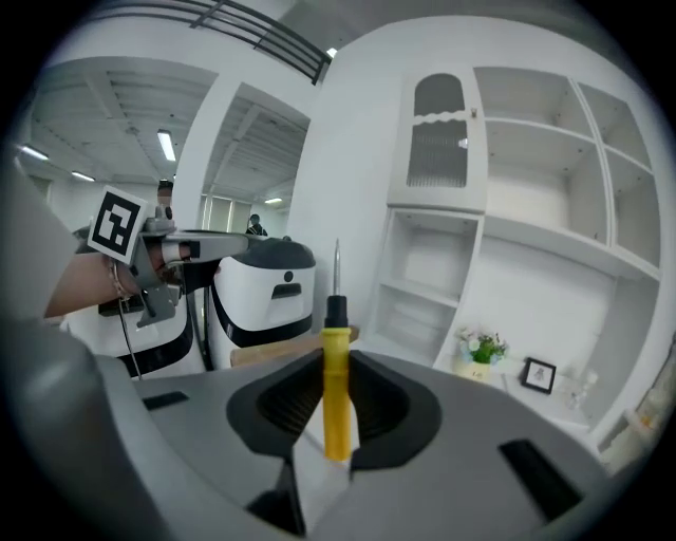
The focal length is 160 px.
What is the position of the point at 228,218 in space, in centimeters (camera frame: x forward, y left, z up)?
(486.5, 399.4, 190.0)

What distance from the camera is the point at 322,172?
43.17 inches

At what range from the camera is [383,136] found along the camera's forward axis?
0.75 metres

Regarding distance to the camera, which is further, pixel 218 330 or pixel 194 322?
pixel 194 322

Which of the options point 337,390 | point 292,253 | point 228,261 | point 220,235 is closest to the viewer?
point 337,390

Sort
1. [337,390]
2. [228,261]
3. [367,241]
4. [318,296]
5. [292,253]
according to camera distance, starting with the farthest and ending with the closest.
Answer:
1. [318,296]
2. [367,241]
3. [292,253]
4. [228,261]
5. [337,390]

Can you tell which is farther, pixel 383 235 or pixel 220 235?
pixel 383 235

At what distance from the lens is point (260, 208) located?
5.52 meters

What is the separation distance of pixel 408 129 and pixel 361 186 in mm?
453

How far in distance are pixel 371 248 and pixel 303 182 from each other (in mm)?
932

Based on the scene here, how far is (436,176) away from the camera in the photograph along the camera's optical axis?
0.39 metres

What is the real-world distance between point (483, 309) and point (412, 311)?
298 mm

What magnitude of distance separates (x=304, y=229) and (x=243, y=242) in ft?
3.59

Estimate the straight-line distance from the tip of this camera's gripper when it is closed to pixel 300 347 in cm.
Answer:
56.5

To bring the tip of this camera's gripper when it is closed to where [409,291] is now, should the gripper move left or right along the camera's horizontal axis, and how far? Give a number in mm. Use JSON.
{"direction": "right", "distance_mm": 222}

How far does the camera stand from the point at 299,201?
129.9 centimetres

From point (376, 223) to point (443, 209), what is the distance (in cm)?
42.5

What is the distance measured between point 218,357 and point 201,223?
574.6 centimetres

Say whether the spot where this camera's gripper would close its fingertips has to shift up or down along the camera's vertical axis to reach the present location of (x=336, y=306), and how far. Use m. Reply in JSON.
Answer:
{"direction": "up", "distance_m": 0.028}

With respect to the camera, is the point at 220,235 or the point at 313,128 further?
the point at 313,128

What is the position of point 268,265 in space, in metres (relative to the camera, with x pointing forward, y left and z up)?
(0.640, 0.303, 0.023)

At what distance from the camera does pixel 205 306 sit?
2.380 ft

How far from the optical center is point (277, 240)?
69.0 cm

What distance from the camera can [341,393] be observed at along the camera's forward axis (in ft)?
0.32

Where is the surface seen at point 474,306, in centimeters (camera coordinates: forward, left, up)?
(51.2, -53.1, -14.1)

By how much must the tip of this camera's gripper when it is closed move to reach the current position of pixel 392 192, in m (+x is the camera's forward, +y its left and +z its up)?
(0.373, -0.178, 0.311)

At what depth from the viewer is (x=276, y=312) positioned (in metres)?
0.71
